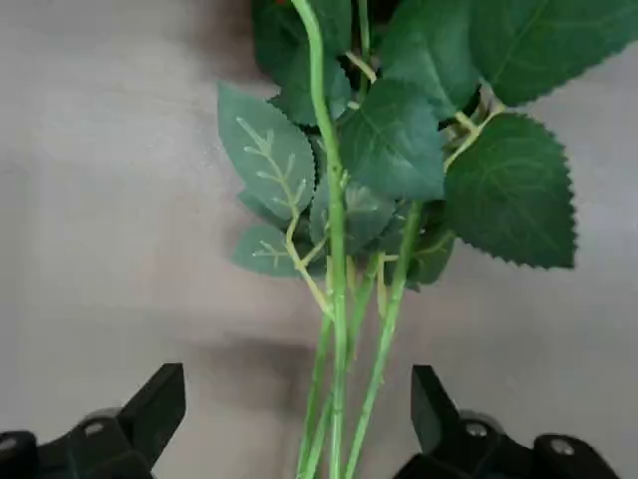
Q1. Does the gap between the lens and the surface at (x=439, y=354) exceed 17 in? Reply YES or NO.
A1. NO

Q2. Now find how far the surface at (x=268, y=66) is from the surface at (x=511, y=172). Reply in plain English.
A2. Straight-line distance, the surface at (x=511, y=172) to the surface at (x=268, y=66): 5.0 in.

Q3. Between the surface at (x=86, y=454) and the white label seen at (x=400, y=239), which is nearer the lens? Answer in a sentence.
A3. I can't answer that: there isn't a white label in the photo.

Q4. Find any stems and give the pixel.
A4. (x=339, y=331)

